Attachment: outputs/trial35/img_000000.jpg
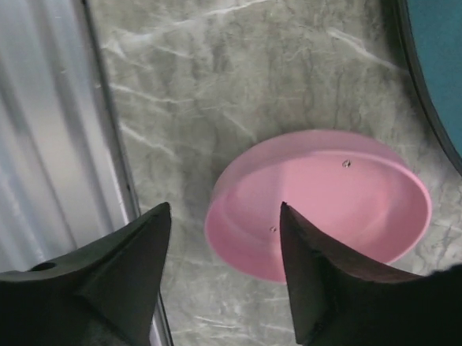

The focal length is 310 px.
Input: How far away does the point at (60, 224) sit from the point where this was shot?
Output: approx. 19.9 cm
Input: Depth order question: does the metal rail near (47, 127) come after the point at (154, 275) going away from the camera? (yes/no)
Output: yes
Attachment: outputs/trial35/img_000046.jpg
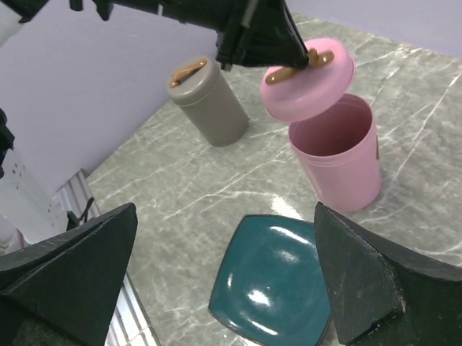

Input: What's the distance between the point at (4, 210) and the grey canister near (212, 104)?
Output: approx. 36.8 cm
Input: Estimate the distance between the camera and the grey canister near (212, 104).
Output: approx. 57.9 cm
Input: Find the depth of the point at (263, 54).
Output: approx. 30.9 cm
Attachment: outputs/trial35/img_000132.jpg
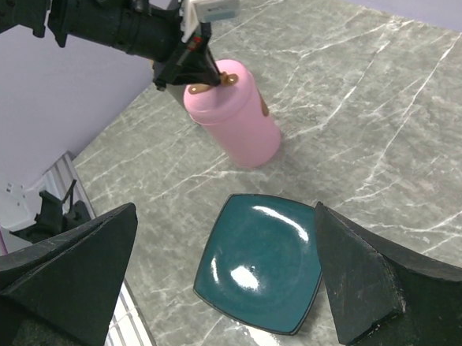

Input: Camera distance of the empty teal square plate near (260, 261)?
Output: approx. 45.5 cm
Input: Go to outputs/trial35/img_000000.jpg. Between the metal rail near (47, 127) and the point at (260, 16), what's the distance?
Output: approx. 12.1 cm
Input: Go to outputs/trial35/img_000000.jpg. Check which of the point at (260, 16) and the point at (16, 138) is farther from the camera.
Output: the point at (16, 138)
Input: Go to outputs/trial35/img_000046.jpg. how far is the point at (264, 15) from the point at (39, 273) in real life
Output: approx. 26.1 cm
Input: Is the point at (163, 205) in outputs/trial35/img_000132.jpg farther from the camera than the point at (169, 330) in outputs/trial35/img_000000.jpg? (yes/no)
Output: yes
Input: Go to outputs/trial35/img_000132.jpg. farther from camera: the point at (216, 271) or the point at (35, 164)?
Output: the point at (35, 164)
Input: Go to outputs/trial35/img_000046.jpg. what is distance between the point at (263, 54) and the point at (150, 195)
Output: approx. 46.8 cm
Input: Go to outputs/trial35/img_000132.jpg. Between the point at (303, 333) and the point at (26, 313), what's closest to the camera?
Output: the point at (26, 313)
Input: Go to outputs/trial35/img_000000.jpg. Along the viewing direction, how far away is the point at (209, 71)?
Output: approx. 14.8 cm
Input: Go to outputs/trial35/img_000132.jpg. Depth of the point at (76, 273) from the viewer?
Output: approx. 9.6 cm
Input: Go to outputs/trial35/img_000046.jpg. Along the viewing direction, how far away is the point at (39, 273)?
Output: approx. 7.8 cm
